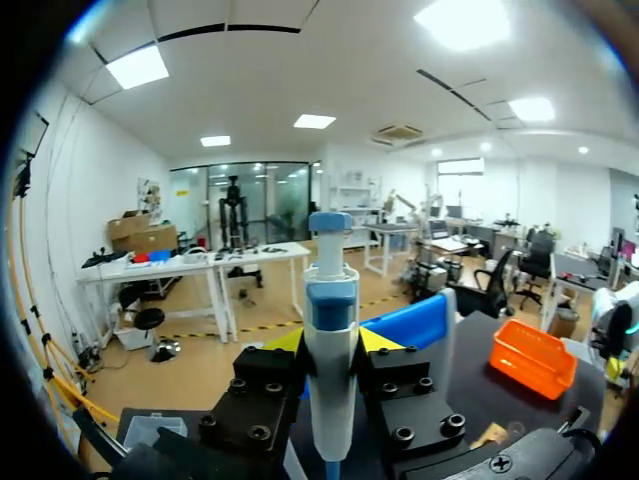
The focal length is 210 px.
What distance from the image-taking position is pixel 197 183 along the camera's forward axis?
457.7 cm

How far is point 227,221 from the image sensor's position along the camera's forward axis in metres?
2.805

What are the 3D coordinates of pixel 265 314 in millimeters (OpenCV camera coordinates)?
(-710, 698, 2166)

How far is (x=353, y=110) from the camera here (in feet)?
9.181

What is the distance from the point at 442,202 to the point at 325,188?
2.663m

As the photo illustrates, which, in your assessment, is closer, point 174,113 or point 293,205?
point 174,113

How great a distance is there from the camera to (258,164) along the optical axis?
5.156 metres

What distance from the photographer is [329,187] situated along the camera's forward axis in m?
4.651

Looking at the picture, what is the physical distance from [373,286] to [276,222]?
373.9cm

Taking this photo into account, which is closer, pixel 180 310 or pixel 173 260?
pixel 173 260

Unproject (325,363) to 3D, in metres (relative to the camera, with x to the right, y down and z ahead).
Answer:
(-0.002, 0.051, 0.087)

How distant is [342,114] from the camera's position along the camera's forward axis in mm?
2976

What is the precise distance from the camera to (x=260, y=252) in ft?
5.756

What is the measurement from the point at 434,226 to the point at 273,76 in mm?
2464

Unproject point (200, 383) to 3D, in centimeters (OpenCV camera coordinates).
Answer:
(-93.8, 95.8, 109.0)

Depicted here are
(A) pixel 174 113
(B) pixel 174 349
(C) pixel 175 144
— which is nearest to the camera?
(B) pixel 174 349

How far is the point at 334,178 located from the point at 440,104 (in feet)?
9.458

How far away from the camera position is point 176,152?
12.154 feet

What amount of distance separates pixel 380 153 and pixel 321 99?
2920 mm

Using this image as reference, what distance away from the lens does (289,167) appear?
550.9 cm

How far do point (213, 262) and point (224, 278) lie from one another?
157mm

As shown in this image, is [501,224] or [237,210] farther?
[501,224]

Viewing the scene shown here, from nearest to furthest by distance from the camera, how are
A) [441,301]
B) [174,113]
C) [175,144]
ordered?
[441,301] → [174,113] → [175,144]
